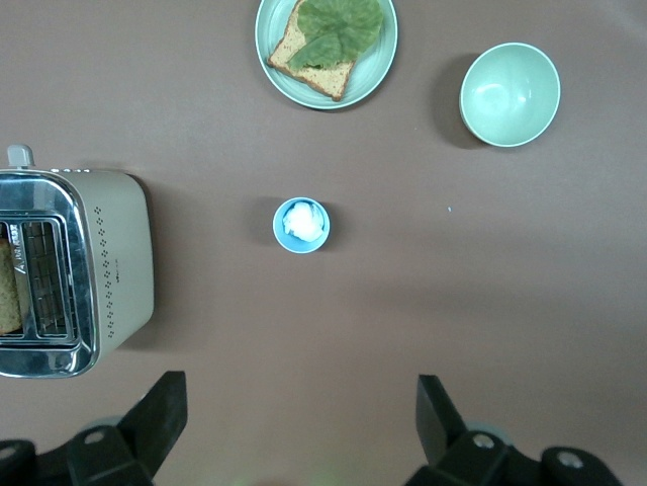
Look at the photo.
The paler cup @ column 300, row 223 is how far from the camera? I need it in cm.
About 58.3 cm
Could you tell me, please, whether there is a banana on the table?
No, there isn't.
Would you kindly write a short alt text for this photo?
A robot gripper reaches over a table set with kitchen items and food.
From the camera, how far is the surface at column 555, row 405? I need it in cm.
About 67.0 cm
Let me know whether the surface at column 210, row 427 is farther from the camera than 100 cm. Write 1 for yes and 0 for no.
0
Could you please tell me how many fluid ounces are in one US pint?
16 US fluid ounces
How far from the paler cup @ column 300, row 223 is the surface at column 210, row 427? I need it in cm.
About 40.1 cm
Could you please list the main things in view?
Toaster, bread, leafy greens, plate, two bowls, gripper
